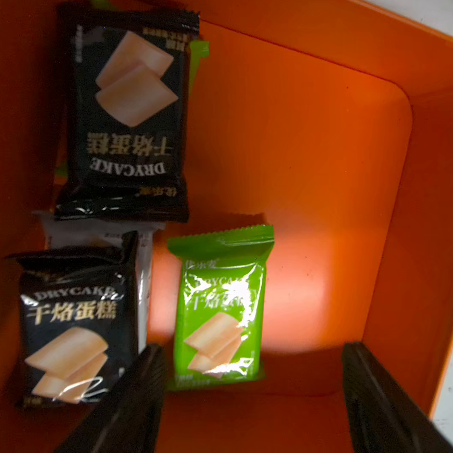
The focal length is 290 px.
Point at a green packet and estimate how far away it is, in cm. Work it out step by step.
Location: (219, 318)
Endpoints: (220, 232), (223, 384)
Size in the image = √((223 − 220)² + (384 − 232)²) = 152 px
Actual size ≈ 7.4 cm
Distance from the camera = focal length × actual size / size in the image = 290 × 7.4 / 152 = 14.1 cm
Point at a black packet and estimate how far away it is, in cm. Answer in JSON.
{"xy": [125, 136], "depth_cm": 11.3}
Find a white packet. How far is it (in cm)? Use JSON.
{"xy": [88, 232], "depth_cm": 12.7}
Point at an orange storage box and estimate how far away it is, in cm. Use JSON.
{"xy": [347, 121], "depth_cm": 16.3}
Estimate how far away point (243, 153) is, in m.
0.154
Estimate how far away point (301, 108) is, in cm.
15.7
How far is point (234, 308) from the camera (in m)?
0.145
